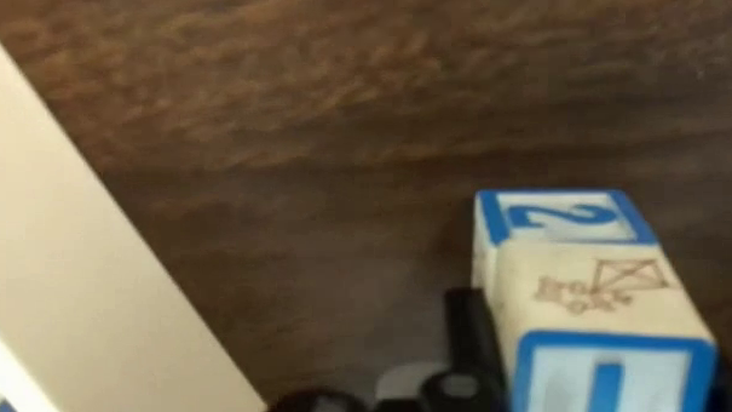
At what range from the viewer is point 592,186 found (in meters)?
0.182

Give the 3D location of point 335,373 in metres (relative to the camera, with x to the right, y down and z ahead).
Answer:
(-0.007, 0.037, 0.195)

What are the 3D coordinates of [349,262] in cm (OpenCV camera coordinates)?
(-0.4, 1.2, 18.7)

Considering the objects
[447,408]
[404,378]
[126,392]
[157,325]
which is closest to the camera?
[447,408]

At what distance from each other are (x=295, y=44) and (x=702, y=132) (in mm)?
84

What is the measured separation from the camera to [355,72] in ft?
0.570

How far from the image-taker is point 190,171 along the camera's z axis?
179mm

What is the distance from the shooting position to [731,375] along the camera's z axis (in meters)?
0.129

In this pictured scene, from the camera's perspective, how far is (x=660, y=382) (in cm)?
12.9

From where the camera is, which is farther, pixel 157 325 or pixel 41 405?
pixel 157 325

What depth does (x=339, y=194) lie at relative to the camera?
182 millimetres

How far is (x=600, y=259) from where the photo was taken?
14.6 cm

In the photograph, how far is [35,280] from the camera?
13.8cm

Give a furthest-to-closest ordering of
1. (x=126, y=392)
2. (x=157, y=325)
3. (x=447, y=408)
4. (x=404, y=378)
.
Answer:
(x=404, y=378)
(x=157, y=325)
(x=126, y=392)
(x=447, y=408)

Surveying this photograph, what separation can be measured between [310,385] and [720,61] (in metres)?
0.109

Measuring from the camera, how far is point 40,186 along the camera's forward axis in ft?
0.511

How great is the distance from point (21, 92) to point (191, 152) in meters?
0.032

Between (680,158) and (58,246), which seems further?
(680,158)

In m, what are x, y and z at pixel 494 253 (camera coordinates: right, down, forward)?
(0.022, 0.008, 0.153)

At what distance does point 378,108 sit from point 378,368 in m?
0.058

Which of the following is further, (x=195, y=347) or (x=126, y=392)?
(x=195, y=347)

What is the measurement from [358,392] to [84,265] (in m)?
0.070

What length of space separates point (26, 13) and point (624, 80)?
11.5 cm
